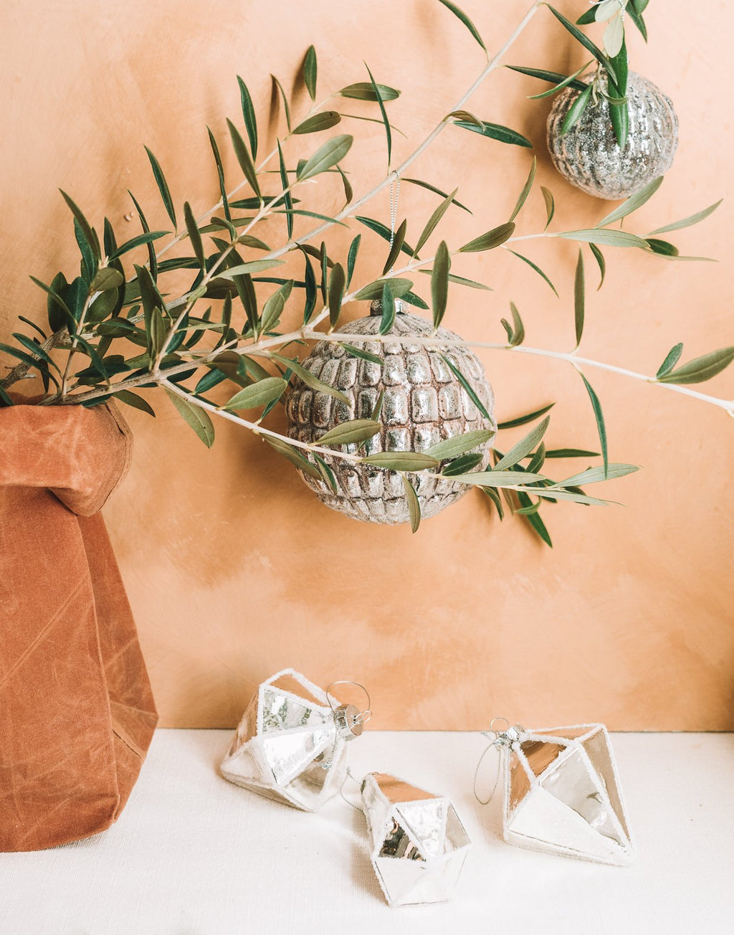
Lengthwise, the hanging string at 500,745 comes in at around 1.7 in.
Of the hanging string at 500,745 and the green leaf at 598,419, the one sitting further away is the hanging string.
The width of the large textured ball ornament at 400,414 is 3.8 in.
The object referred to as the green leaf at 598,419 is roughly 1.7 in long.
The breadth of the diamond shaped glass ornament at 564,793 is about 2.5 in.
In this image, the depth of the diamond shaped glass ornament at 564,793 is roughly 20.0 in.
